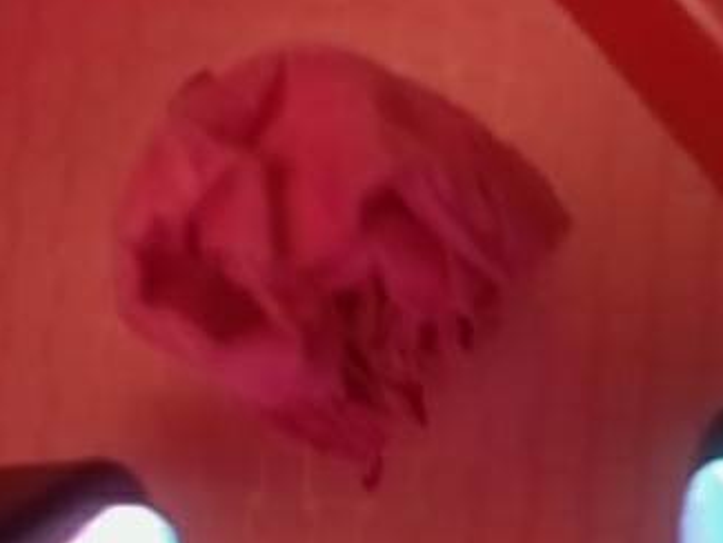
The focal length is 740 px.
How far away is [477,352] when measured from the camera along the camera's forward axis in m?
0.109

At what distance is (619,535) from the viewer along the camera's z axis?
10.7 centimetres

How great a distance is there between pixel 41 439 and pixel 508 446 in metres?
0.070

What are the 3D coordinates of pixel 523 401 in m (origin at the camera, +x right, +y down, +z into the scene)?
(0.024, 0.020, 0.109)

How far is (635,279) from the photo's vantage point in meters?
0.107

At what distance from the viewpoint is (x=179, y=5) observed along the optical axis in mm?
113

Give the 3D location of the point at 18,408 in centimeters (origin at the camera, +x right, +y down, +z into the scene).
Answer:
(-5.2, 2.1, 11.5)

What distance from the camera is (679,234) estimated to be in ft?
0.349

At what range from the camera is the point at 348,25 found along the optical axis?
0.111 m

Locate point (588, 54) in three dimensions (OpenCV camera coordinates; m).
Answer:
(0.034, -0.033, 0.108)

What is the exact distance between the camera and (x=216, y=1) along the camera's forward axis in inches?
4.45

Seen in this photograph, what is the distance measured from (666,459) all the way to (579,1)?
0.229 ft

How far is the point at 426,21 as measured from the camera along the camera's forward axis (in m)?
0.110

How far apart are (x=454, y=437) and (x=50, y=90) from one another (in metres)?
0.081

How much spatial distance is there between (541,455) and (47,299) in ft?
0.256

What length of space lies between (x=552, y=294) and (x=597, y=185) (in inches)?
0.70

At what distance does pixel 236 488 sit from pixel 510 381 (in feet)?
0.144

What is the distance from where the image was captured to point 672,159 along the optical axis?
4.19 inches
